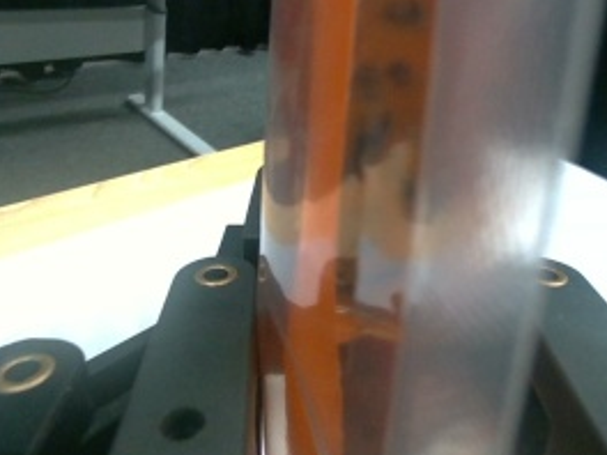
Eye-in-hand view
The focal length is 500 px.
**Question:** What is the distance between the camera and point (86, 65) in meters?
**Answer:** 2.12 m.

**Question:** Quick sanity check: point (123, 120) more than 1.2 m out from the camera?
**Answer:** Yes.

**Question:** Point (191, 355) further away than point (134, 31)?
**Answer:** No.

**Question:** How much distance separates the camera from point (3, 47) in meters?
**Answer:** 1.46 m.

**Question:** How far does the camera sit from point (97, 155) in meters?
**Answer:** 1.60 m.

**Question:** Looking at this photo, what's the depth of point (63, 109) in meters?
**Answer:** 1.80 m.

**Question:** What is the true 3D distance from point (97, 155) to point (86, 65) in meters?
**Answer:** 0.74 m.

